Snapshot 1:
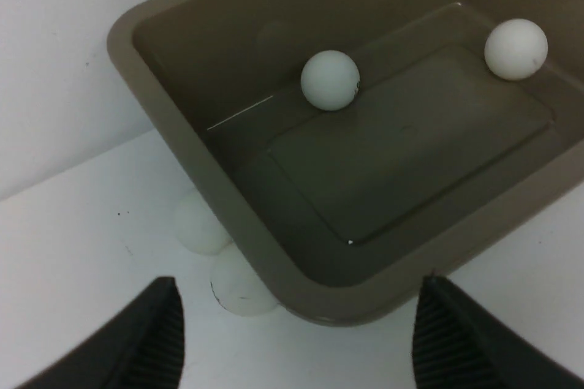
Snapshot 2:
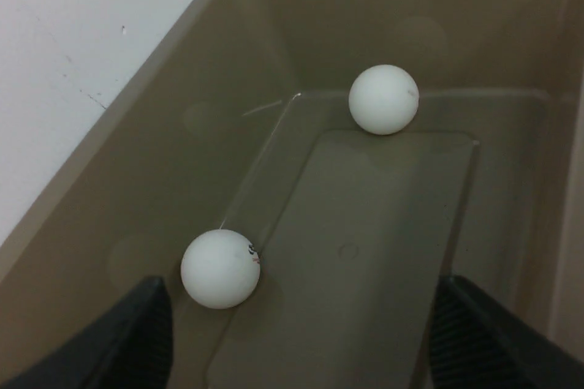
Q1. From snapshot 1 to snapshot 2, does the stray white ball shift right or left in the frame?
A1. Left

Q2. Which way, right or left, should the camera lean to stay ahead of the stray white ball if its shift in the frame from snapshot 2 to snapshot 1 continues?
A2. Right

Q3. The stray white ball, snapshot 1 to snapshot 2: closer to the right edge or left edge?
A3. Left edge

